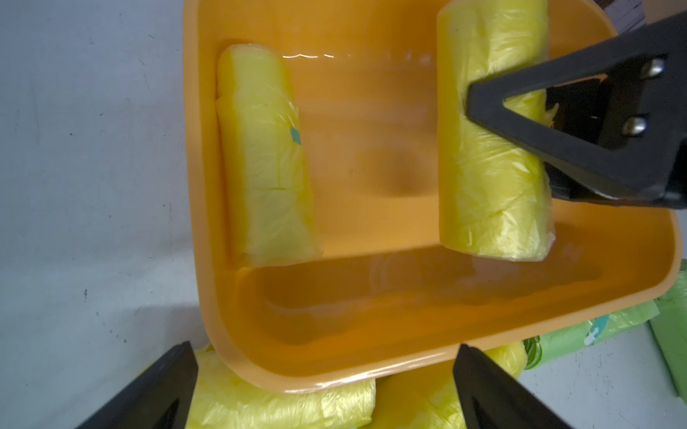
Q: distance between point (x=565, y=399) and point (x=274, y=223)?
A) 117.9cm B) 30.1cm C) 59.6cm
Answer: B) 30.1cm
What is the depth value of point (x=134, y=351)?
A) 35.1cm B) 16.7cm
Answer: B) 16.7cm
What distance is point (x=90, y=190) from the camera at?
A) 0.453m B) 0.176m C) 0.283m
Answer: B) 0.176m
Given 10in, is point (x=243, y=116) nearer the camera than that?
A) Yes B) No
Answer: A) Yes
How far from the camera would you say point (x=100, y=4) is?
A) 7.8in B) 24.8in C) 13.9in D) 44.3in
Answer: A) 7.8in
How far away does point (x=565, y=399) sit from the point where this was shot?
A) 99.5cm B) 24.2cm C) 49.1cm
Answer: B) 24.2cm
